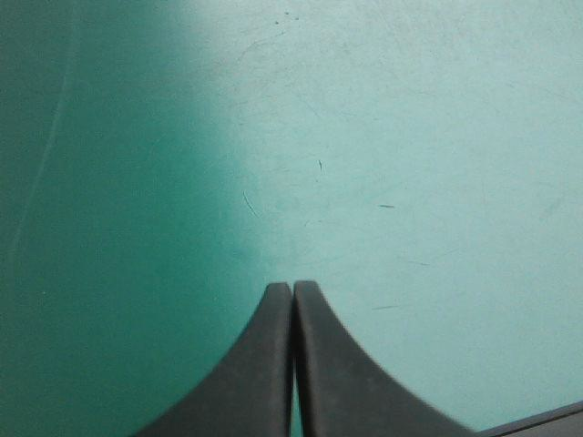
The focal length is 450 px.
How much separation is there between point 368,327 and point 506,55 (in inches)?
9.25

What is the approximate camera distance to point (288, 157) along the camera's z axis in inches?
12.05

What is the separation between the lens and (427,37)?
35.6 centimetres

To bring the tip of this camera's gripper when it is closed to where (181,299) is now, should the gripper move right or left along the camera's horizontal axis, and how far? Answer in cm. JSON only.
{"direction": "left", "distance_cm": 6.3}

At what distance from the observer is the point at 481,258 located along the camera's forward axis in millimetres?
270

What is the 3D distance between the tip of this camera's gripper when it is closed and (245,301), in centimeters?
14.7

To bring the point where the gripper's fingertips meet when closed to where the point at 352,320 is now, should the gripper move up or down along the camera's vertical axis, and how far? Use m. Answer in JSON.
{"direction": "down", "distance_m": 0.039}

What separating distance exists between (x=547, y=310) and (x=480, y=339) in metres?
0.04

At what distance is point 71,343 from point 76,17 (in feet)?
0.87

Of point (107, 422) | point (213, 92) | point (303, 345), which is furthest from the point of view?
point (213, 92)

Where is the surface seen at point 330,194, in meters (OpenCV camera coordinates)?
(0.027, -0.001, 0.292)

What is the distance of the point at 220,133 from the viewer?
0.32 metres

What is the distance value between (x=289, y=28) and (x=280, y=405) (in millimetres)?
341

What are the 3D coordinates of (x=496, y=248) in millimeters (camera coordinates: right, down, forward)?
(125, 32, 273)

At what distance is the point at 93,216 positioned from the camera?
0.29 meters

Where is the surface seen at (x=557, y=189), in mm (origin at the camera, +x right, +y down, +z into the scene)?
(171, -4, 290)

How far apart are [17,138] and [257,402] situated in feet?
1.05

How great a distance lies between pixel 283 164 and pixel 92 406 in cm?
17.8

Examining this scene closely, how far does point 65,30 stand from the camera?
14.51 inches

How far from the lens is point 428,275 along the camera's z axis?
0.27m

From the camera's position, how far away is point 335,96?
1.084 feet

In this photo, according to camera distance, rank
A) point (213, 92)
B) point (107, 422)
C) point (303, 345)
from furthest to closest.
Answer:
point (213, 92) → point (107, 422) → point (303, 345)

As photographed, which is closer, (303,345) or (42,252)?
(303,345)

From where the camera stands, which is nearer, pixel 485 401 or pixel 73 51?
pixel 485 401

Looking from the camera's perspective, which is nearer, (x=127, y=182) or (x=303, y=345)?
(x=303, y=345)

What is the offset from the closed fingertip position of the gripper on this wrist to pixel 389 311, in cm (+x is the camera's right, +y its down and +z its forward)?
(5.6, 3.4, 13.7)

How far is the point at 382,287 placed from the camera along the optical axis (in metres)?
0.26
